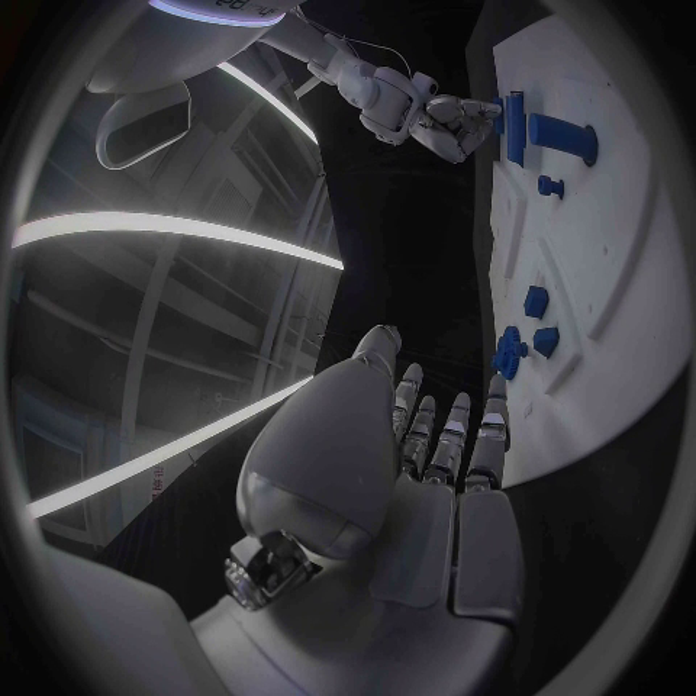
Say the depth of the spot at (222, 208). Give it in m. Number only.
1.8

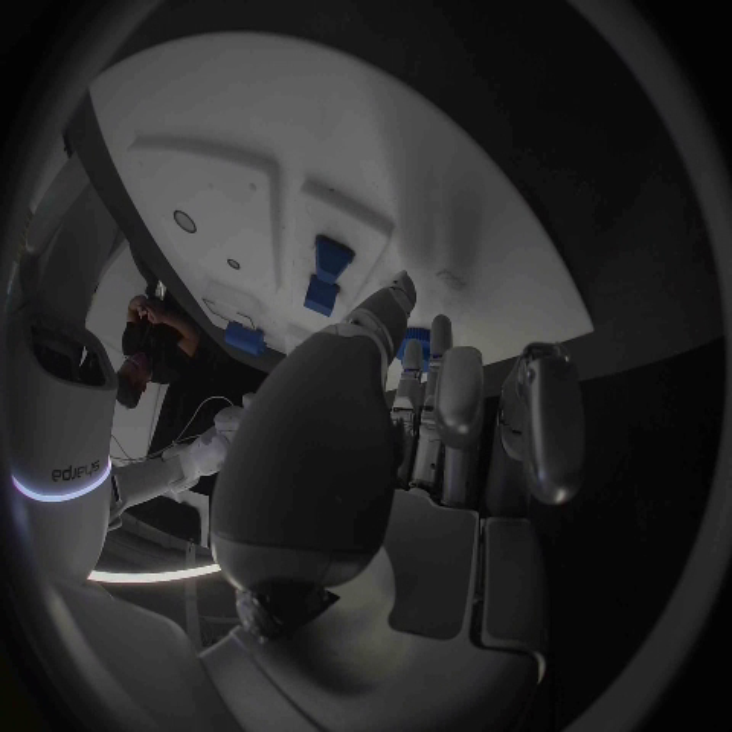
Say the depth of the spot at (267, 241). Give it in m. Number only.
0.1

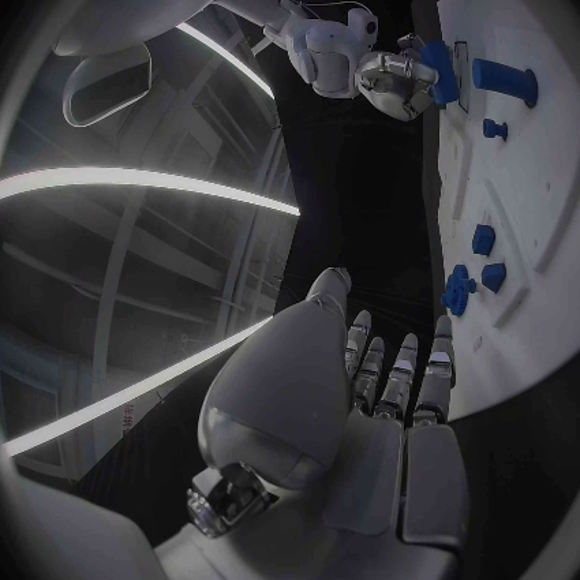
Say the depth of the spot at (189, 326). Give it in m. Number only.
2.4

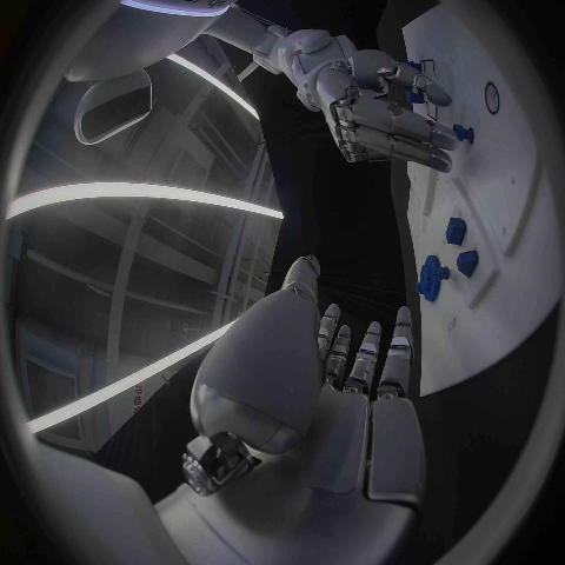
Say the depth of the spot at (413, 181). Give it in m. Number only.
0.2

